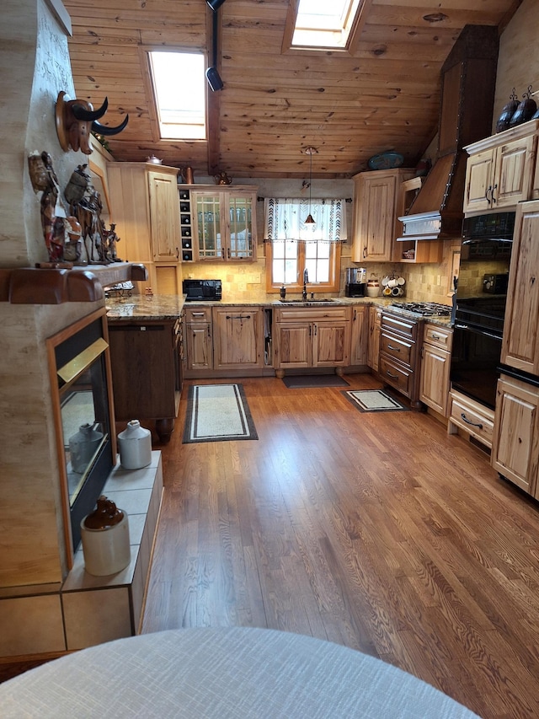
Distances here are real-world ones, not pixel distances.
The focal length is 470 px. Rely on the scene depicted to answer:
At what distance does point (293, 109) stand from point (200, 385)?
303 cm

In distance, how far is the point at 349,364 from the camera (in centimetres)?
566

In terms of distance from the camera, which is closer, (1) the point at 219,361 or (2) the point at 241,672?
(2) the point at 241,672

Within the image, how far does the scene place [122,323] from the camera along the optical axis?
3377mm

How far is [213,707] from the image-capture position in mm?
710

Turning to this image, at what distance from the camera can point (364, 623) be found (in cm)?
190

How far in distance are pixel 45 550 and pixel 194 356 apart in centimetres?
380

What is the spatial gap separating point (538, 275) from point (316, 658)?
250 cm

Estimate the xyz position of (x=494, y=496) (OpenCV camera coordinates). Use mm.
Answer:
(1407, 852, 2926)

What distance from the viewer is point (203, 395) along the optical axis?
489cm

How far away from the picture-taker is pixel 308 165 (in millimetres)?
5668

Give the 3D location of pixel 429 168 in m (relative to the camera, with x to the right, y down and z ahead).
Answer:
(1.74, -2.07, 5.08)

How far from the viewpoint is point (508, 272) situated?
2.88m

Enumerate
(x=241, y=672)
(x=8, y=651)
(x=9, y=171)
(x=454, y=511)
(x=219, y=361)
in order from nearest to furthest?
(x=241, y=672), (x=9, y=171), (x=8, y=651), (x=454, y=511), (x=219, y=361)

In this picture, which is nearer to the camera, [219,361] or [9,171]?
[9,171]

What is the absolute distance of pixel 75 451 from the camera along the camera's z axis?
207cm

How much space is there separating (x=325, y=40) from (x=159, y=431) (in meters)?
3.64

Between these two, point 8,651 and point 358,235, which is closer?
point 8,651

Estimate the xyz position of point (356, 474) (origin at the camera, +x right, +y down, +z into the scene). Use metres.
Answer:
(0.60, 0.78, 3.20)

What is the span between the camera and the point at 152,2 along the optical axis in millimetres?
3516

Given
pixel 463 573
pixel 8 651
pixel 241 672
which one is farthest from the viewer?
pixel 463 573

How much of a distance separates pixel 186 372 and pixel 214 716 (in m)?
4.86

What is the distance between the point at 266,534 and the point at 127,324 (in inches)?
70.6
